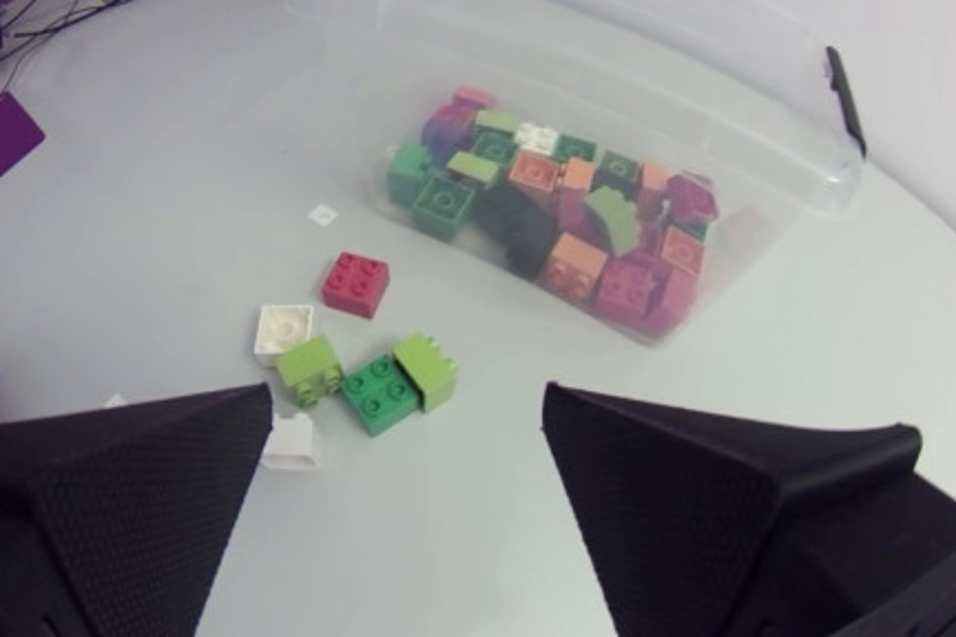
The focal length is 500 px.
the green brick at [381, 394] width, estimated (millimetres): 31
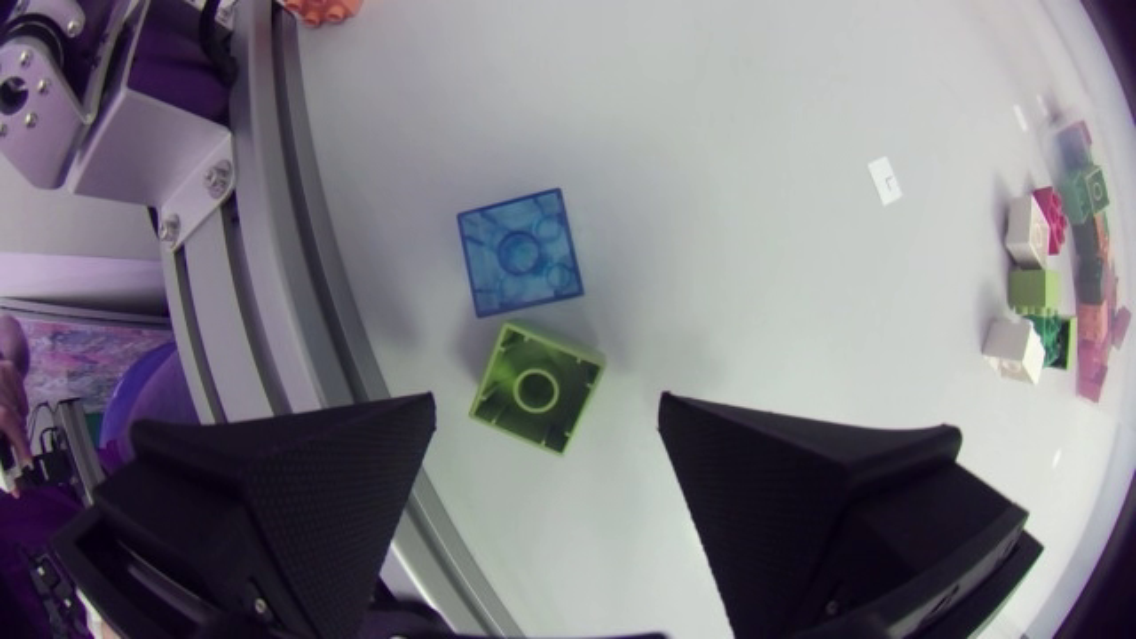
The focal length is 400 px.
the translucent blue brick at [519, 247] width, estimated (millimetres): 31
